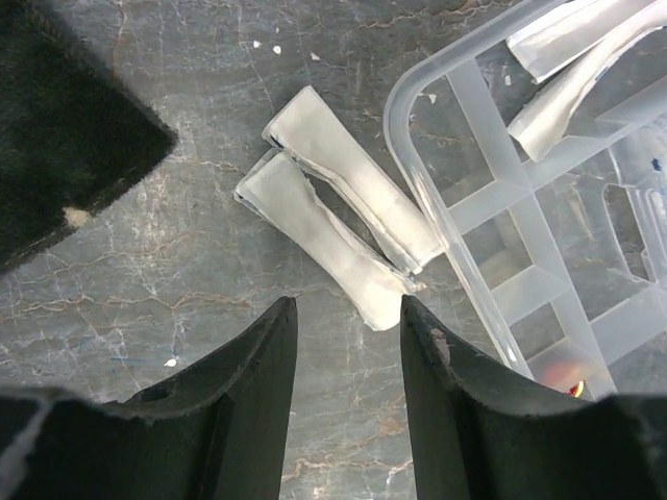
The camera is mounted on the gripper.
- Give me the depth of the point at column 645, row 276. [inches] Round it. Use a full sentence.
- Relative to the camera, the point at column 645, row 276 sits at a depth of 8 in.
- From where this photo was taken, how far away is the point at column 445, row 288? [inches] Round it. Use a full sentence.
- The distance between the lens and the point at column 445, row 288 is 8 in.
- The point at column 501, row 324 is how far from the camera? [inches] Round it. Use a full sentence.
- From the lens, the point at column 501, row 324 is about 7 in away.
